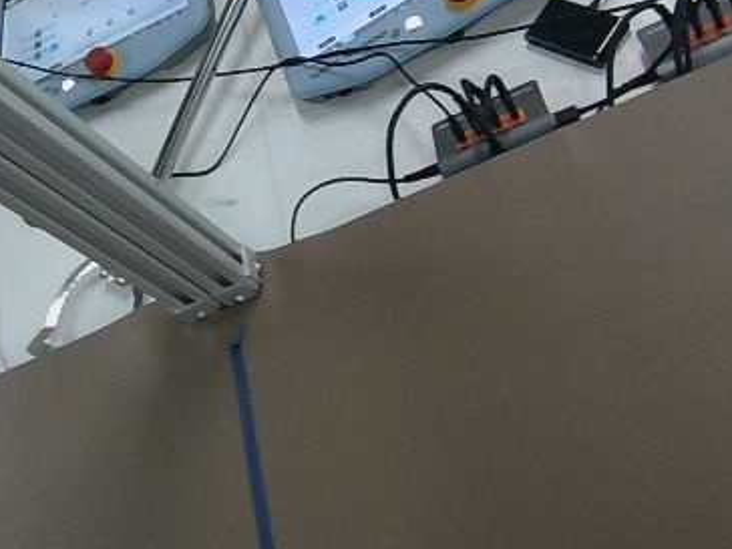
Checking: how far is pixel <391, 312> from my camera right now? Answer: about 61.0 centimetres
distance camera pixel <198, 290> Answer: about 63.4 centimetres
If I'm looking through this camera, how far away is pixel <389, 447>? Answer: about 57.8 centimetres
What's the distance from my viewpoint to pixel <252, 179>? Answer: about 84.4 centimetres
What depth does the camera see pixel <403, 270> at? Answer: about 61.8 centimetres
